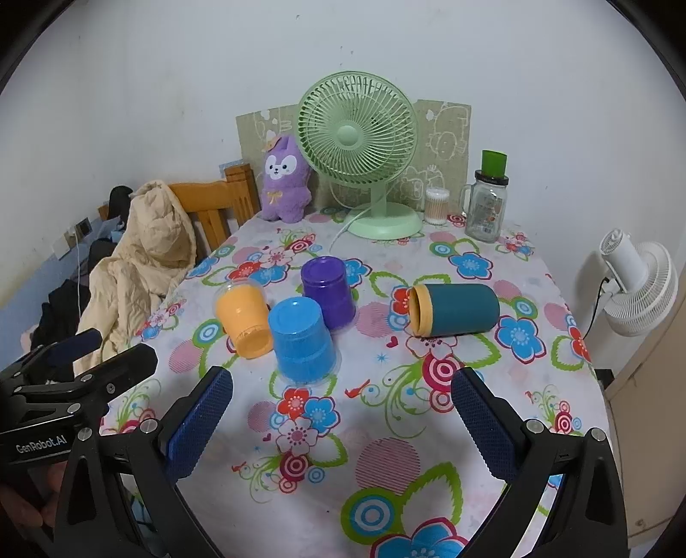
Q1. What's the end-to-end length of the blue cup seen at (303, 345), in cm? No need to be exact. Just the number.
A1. 9

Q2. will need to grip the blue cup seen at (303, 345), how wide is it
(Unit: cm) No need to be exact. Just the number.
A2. 6

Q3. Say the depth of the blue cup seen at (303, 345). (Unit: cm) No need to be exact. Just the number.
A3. 24

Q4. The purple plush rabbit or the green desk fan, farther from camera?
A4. purple plush rabbit

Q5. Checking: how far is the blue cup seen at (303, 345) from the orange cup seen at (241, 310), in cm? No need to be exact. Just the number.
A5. 10

